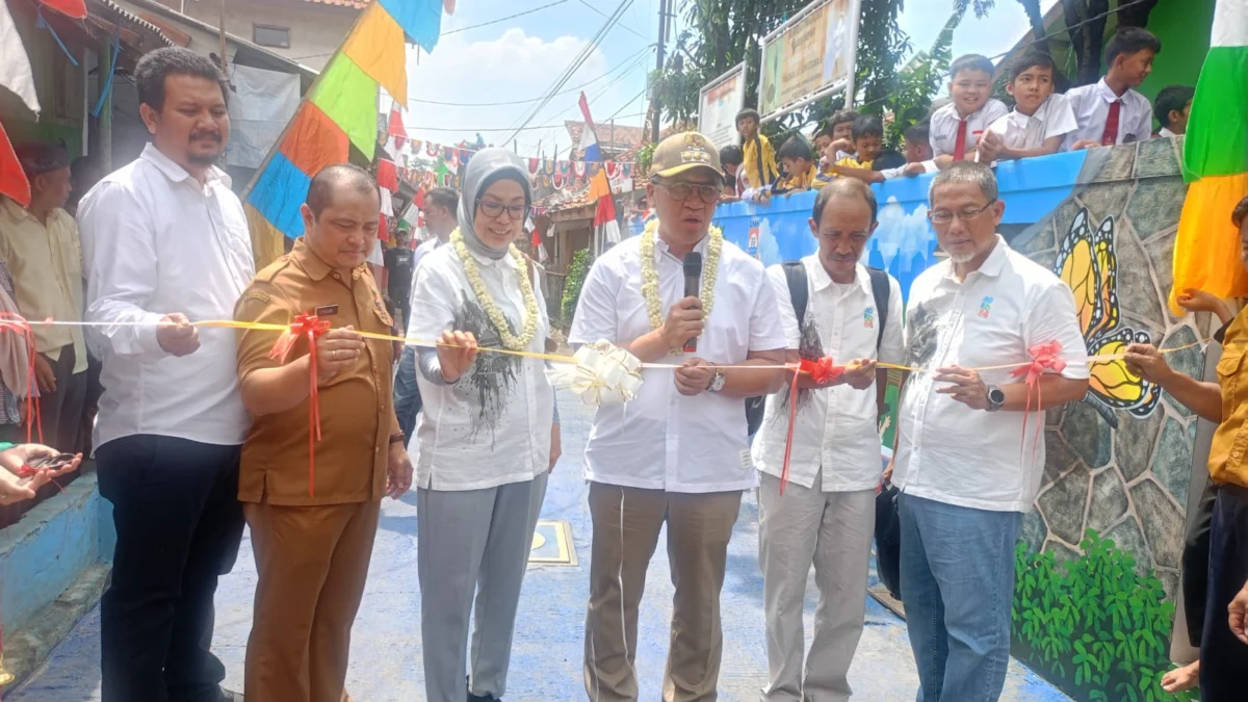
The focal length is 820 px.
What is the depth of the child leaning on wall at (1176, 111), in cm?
490.6
